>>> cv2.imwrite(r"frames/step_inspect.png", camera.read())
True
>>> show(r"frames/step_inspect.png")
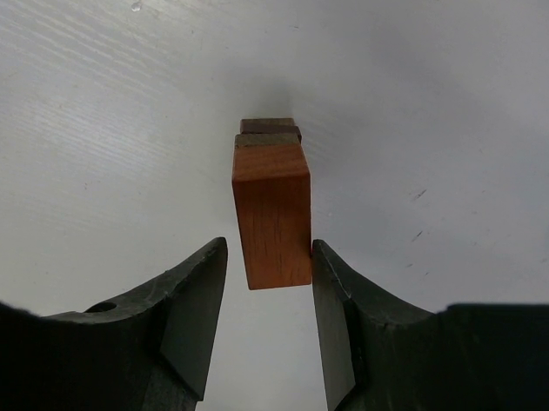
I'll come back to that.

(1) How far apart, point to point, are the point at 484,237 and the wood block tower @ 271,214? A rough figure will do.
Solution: 8 in
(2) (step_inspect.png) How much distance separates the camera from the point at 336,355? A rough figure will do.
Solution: 3 in
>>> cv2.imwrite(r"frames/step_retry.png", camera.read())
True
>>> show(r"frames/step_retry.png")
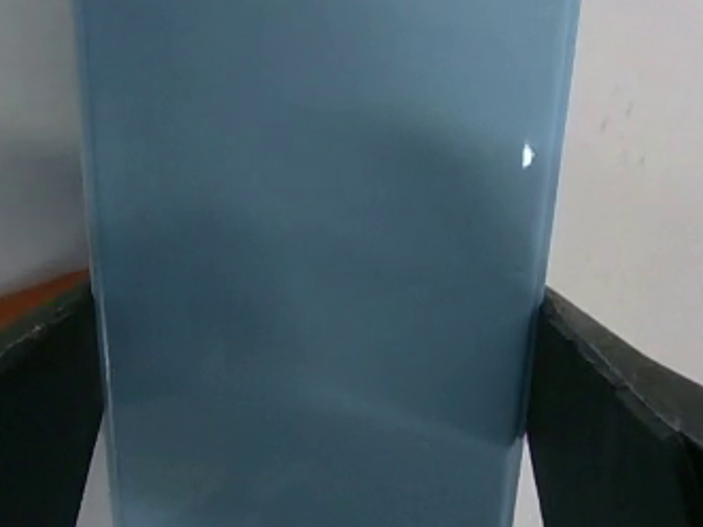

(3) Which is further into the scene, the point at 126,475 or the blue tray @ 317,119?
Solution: the point at 126,475
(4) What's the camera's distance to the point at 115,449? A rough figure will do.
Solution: 5 in
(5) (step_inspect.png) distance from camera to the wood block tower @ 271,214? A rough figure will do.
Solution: 5 in
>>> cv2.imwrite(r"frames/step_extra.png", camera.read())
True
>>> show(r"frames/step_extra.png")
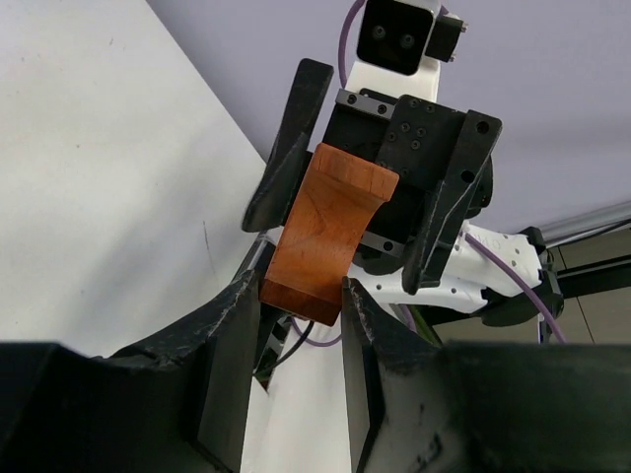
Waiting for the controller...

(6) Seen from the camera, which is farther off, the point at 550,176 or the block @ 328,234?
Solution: the point at 550,176
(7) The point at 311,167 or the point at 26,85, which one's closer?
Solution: the point at 311,167
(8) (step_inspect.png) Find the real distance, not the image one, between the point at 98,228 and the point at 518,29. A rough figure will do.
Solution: 11 in
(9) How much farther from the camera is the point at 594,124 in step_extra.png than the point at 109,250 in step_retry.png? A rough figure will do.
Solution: 18 in
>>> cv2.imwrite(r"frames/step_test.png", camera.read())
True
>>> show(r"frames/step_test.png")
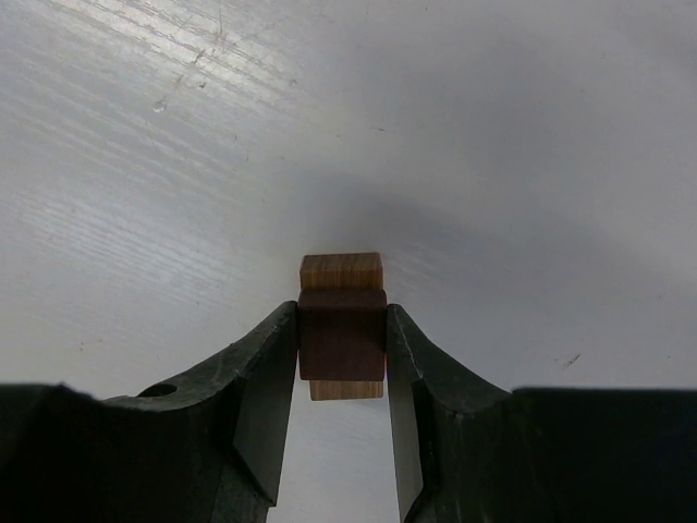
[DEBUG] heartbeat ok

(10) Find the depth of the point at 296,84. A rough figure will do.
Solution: 6 in
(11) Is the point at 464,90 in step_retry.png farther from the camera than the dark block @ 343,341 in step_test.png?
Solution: no
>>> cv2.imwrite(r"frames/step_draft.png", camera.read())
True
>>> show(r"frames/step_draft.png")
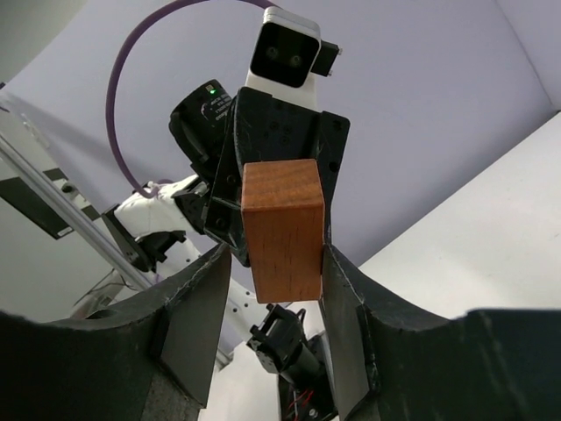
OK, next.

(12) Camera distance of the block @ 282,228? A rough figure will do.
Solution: 5 in
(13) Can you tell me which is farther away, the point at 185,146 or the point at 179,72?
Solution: the point at 179,72
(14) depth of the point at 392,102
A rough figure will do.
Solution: 31 in
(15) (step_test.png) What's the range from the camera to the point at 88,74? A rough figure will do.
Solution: 5 in
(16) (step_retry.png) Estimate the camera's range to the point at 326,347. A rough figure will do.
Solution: 5 in
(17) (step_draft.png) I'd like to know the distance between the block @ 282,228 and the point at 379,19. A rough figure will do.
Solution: 31 in
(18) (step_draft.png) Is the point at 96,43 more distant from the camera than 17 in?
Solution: yes
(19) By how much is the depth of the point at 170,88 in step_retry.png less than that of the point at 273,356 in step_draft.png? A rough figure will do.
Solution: 16 in
